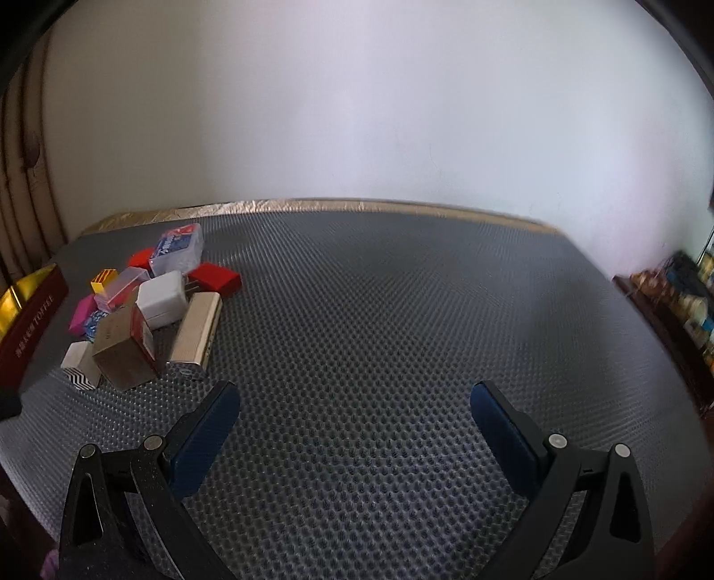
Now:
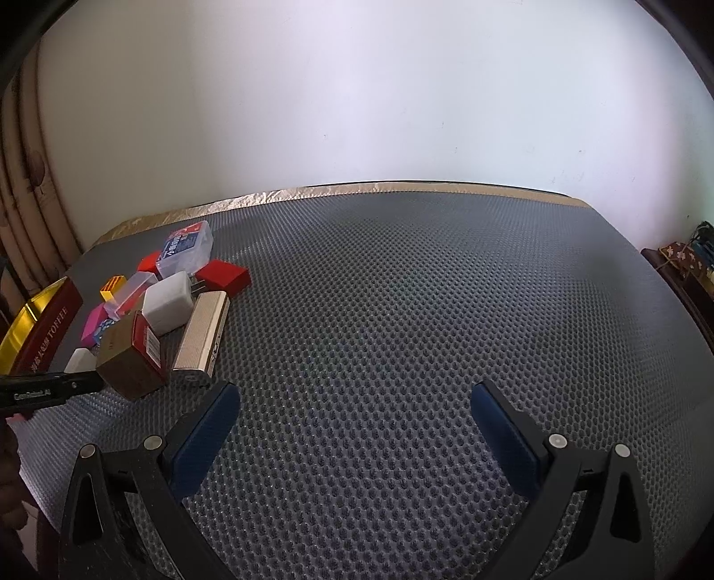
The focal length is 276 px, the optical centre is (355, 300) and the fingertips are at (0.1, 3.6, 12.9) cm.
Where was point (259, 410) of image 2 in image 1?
[255, 406]
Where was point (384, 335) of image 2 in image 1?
[374, 341]
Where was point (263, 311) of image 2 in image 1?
[254, 314]
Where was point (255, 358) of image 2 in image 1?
[247, 356]
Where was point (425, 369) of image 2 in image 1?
[415, 377]
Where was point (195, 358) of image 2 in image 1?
[190, 353]
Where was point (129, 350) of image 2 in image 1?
[127, 341]
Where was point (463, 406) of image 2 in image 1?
[451, 412]
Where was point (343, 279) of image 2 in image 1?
[333, 288]
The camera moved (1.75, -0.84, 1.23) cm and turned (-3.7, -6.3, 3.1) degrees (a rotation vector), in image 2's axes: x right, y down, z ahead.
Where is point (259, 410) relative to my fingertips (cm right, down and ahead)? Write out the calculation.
In image 1: (255, 406)
Lens distortion: noticeable, but triangulation still works here
With the camera's turn undone = (255, 406) rotated by (3.7, 6.3, -3.1) degrees = (295, 387)
Shift in x = 295 - 259 = 36 px
Pixels from centre = 295 - 355 = -60 px
Depth = (focal length * move right - pixels from centre * move ahead) / shift = (276 * 1.75 - (-60) * 1.23) / 36 = (483 - (-73.8)) / 36 = 556.8 / 36 = 15.5 cm
Right of the camera ~ -6.0 cm
Down from the camera ~ 6.9 cm
Offset = (right, down, depth) - fingertips = (-6.0, 6.9, 15.5) - (0.1, 3.6, 12.9) = (-6.1, 3.3, 2.6) cm
Is that point where the fingertips would close? no
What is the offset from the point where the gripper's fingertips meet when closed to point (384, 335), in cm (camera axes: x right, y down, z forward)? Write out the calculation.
In image 1: (374, 341)
Lens distortion: small
With the camera's turn undone = (374, 341) rotated by (3.7, 6.3, -3.1) degrees = (406, 321)
Shift in x = 406 - 384 = 22 px
Pixels from centre = 406 - 355 = 51 px
Depth = (focal length * move right - pixels from centre * move ahead) / shift = (276 * 1.75 - 51 * 1.23) / 22 = (483 - 62.73) / 22 = 420.27 / 22 = 19.1 cm
Right of the camera = (x - centre x) * depth / focal length = (384 - 355) * 19.1 / 276 = 2.0 cm
Down from the camera = (y - centre y) * depth / focal length = (335 - 300) * 19.1 / 276 = 2.4 cm
Offset = (right, down, depth) - fingertips = (2.0, 2.4, 19.1) - (0.1, 3.6, 12.9) = (1.9, -1.2, 6.2) cm
Is that point where the fingertips would close? no
